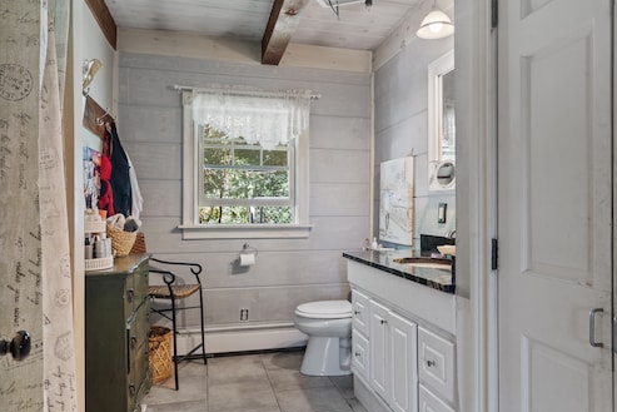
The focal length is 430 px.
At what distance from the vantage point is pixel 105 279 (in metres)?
1.99

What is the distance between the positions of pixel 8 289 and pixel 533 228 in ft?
4.61

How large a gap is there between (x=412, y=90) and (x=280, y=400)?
2251mm

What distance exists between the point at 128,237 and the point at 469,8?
211cm

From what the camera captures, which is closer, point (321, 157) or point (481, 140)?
point (481, 140)

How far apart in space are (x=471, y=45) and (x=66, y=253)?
1.44 meters

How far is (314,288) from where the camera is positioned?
3654 millimetres

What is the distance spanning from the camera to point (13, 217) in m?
1.08

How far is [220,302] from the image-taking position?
3.46 meters

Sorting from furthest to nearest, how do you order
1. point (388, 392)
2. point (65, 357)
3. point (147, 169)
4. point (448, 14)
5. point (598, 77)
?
1. point (147, 169)
2. point (448, 14)
3. point (388, 392)
4. point (65, 357)
5. point (598, 77)

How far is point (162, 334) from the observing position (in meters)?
2.94

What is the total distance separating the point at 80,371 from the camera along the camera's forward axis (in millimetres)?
1710

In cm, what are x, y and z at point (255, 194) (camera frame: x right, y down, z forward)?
(-44, -9, 363)

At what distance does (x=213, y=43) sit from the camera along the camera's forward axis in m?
3.45

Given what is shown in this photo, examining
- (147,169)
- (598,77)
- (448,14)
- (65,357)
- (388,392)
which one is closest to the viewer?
(598,77)

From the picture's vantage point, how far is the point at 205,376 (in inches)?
120

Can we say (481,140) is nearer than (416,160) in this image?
Yes

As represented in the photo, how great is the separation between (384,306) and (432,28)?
4.86 feet

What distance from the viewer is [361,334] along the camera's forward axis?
8.24 feet

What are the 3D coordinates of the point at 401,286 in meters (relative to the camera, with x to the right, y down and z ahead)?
(0.43, 0.37, 1.99)

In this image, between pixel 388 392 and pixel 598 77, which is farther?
pixel 388 392

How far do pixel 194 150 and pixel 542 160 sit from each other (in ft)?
9.05

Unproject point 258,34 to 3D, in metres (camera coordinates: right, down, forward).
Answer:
(-0.39, -1.35, 3.40)
